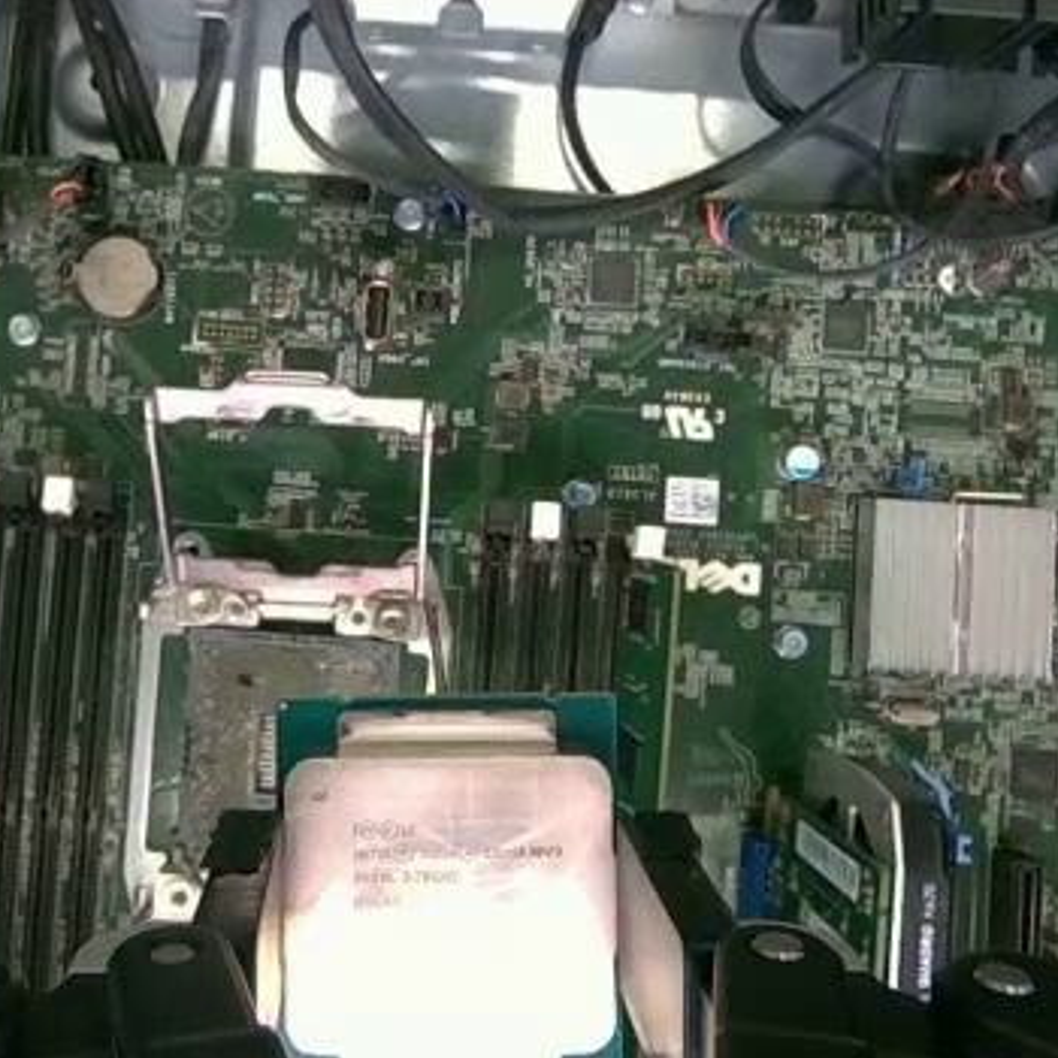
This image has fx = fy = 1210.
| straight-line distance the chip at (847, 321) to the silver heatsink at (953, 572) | 2.6 inches. |
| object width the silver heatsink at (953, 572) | 1.9 inches. |
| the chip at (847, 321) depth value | 11.7 inches. |
